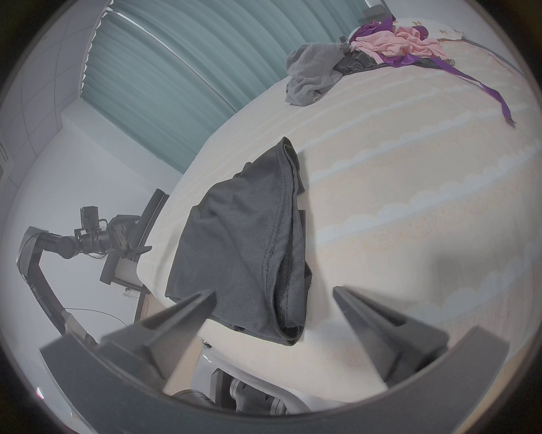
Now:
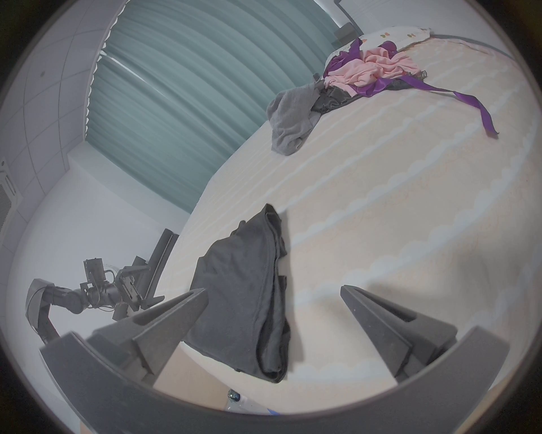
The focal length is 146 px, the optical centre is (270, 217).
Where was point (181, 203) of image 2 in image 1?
[175, 162]
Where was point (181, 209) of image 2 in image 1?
[174, 169]
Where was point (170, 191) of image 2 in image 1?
[165, 150]
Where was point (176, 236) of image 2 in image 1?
[167, 196]
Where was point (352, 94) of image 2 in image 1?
[379, 62]
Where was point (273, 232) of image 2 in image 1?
[291, 164]
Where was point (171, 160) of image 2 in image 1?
[168, 117]
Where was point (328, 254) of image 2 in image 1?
[358, 188]
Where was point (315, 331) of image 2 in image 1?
[344, 273]
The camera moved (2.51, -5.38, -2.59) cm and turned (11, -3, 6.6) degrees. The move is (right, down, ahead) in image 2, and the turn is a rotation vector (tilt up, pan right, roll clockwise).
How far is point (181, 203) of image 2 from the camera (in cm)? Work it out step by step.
Same point in image 1: (175, 162)
Lens distortion: too large to triangulate
Depth by eye: about 235.1 cm
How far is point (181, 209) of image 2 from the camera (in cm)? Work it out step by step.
Same point in image 1: (174, 169)
Lens distortion: too large to triangulate
Depth by eye: about 245.5 cm
